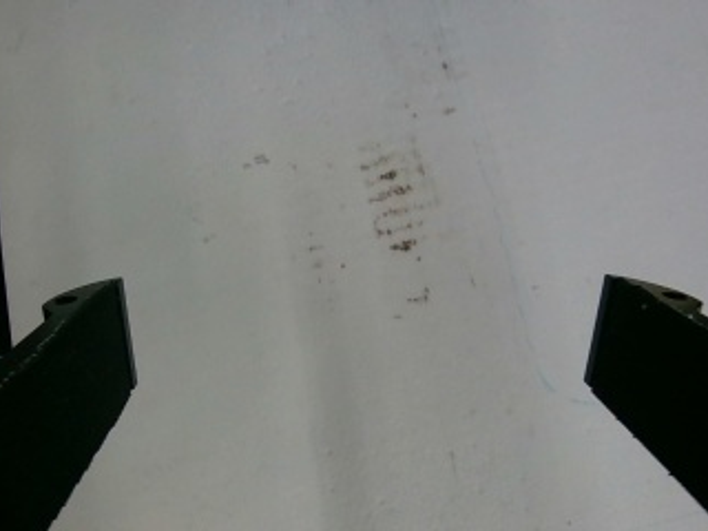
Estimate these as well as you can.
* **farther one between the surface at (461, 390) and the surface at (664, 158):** the surface at (664, 158)
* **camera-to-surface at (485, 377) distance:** 288 mm
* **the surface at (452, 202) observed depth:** 303 mm
